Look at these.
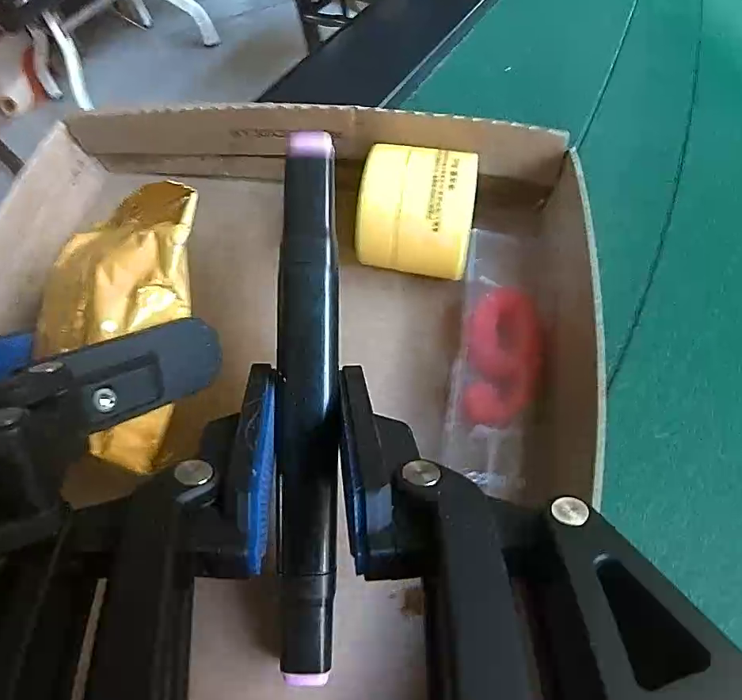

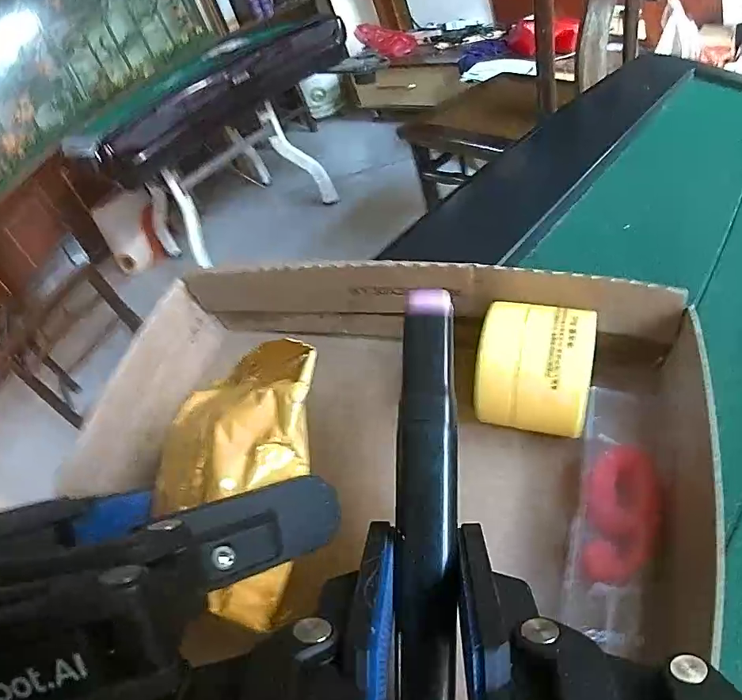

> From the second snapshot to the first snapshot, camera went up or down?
down
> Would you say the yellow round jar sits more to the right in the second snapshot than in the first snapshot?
yes
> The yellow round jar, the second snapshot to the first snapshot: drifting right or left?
left
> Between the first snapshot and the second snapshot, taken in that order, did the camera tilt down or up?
up
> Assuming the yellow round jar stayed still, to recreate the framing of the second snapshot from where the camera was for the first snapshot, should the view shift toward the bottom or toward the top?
toward the top
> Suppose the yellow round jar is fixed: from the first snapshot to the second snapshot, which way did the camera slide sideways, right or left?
left
